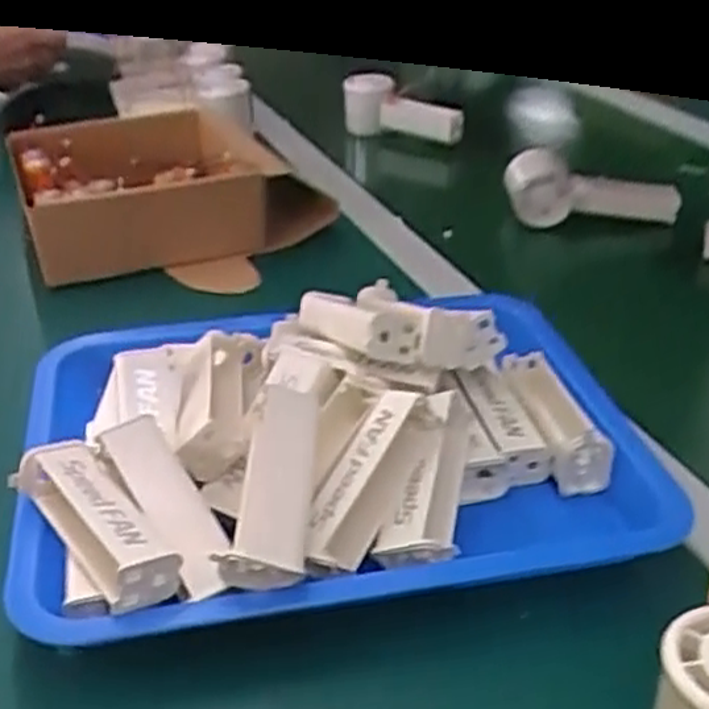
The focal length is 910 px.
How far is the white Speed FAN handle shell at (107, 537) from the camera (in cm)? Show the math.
Edge pixels: (40, 446), (160, 603)
Real size ≈ 9.6 cm
Size in the image = √((160 − 40)² + (603 − 446)²) = 198 px
Distance = focal length × real size / size in the image = 910 × 9.6 / 198 = 44.1 cm
